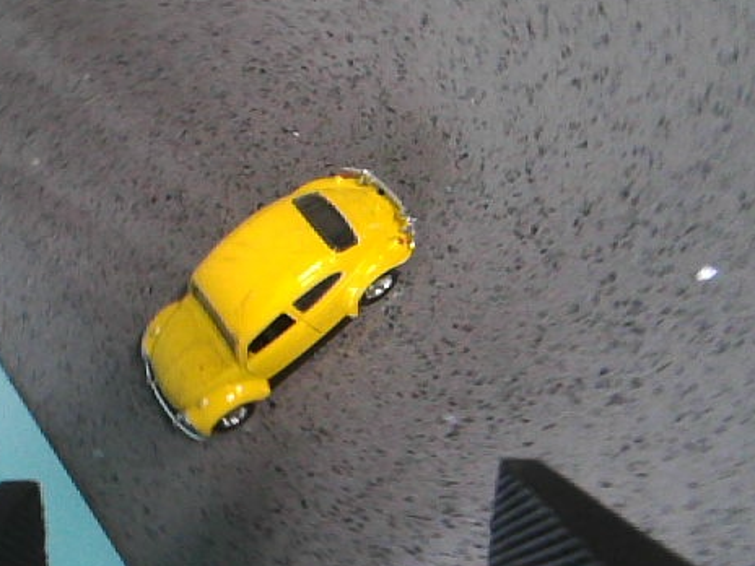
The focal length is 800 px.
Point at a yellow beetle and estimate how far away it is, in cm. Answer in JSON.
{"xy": [318, 254], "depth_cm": 25.8}
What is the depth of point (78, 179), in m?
0.35
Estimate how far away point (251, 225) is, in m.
0.27
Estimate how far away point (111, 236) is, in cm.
33.6
